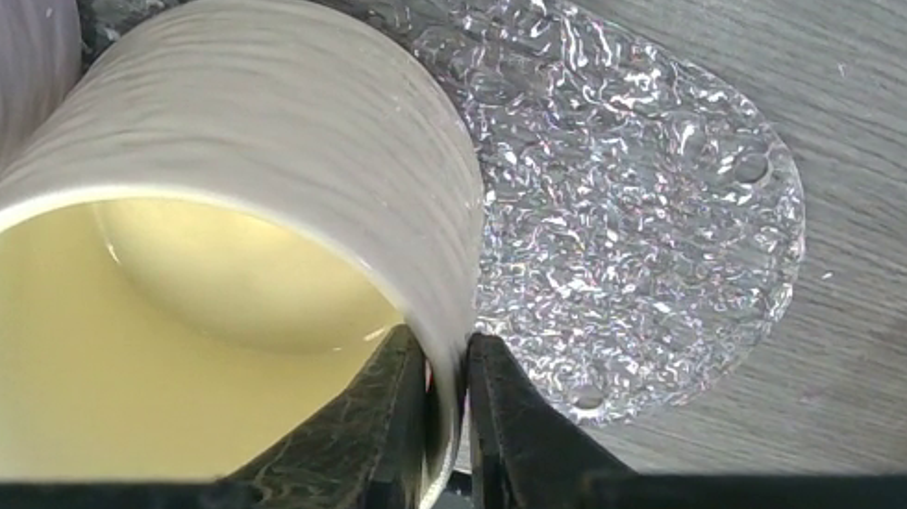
Report fingertip-to-cream mug located at (224, 165) range.
The gap from the gripper tips to the cream mug located at (224, 165) is around 54 mm.
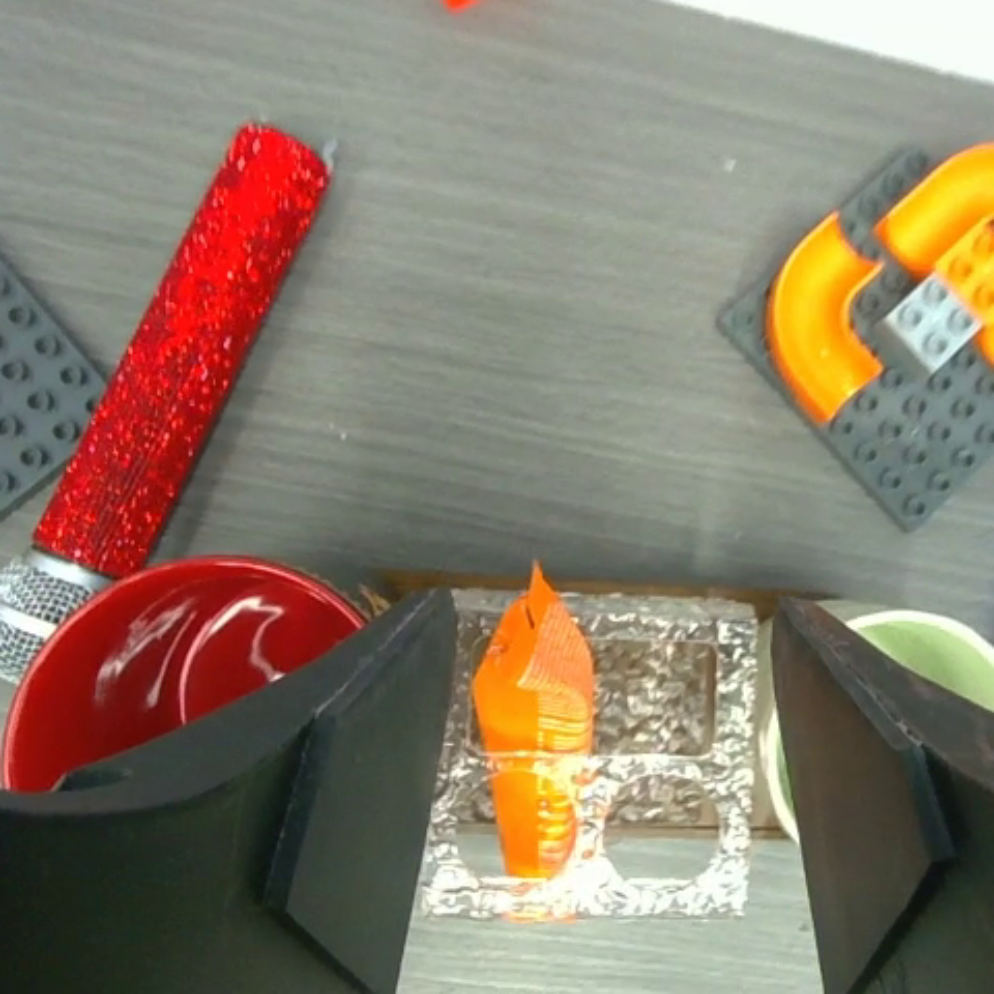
Report fingertip-to-small orange tapered toothpaste tube located at (535, 715) range.
The gap from the gripper tips to the small orange tapered toothpaste tube located at (535, 715) is around 127 mm.
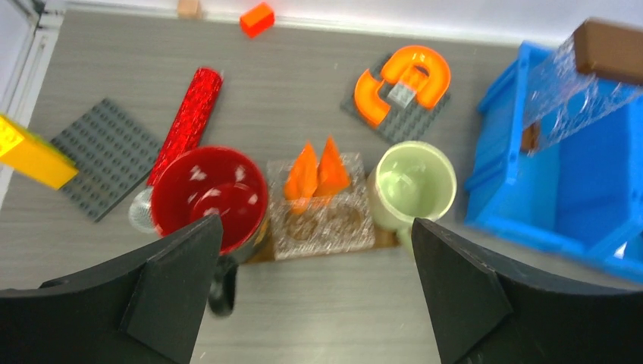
Report fingertip-to-orange block located at (402, 79) range.
The gap from the gripper tips to the orange block located at (402, 79) is around 399 mm.
